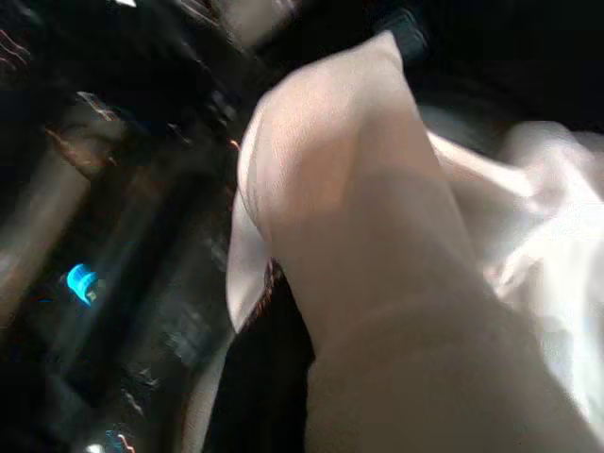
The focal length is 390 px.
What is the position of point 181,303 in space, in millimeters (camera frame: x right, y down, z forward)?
(-108, 69, 337)

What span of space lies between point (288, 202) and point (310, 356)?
2.9 cm

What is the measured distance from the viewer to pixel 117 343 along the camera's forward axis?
311 mm

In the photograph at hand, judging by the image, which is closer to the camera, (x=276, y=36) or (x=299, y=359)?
(x=299, y=359)

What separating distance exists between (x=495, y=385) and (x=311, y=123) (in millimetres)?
57

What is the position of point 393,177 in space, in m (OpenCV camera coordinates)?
(0.016, -0.008, 0.068)

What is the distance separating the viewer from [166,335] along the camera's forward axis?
33.0cm

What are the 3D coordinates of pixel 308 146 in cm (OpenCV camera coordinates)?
(0.1, -1.6, 7.7)

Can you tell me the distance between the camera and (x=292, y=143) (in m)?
0.079

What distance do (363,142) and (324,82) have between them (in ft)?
0.068

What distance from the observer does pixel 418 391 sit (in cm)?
5.6

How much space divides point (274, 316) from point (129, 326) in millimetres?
294

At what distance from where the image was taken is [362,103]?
3.11 inches

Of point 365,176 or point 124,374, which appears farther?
point 124,374

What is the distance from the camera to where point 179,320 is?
1.098 ft

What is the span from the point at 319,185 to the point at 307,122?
0.053ft

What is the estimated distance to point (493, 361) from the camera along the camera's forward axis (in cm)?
5.7

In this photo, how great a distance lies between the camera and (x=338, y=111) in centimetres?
7.9

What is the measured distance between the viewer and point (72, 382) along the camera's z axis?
0.296 m

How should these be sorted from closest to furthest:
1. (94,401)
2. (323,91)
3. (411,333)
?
(411,333)
(323,91)
(94,401)

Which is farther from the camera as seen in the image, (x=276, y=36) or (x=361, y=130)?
(x=276, y=36)

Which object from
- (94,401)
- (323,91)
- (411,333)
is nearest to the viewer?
(411,333)
